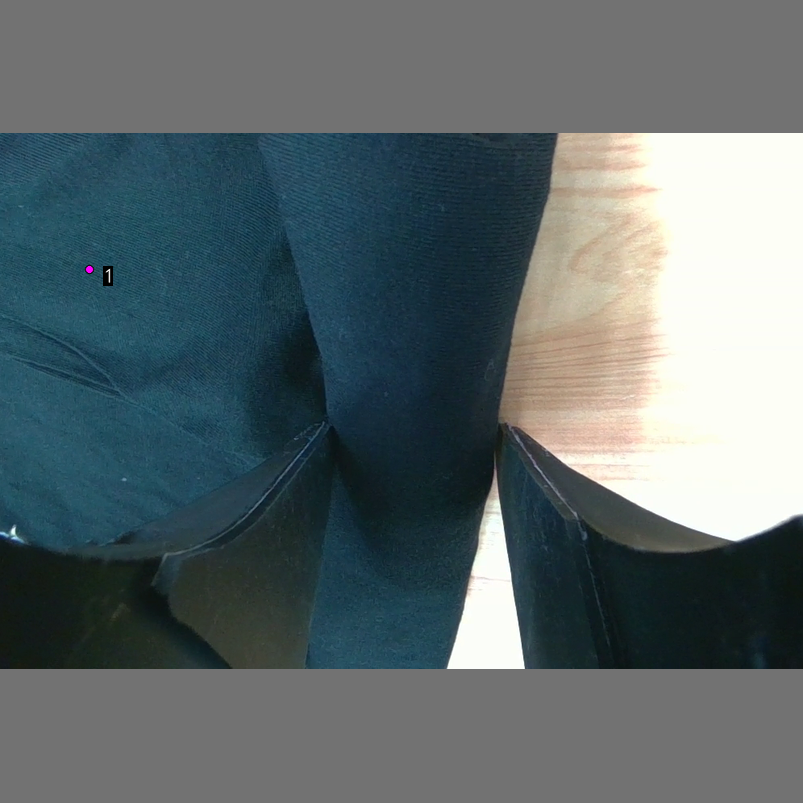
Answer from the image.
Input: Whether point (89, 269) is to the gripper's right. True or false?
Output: False.
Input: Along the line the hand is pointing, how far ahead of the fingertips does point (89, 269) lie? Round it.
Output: 0.04 m.
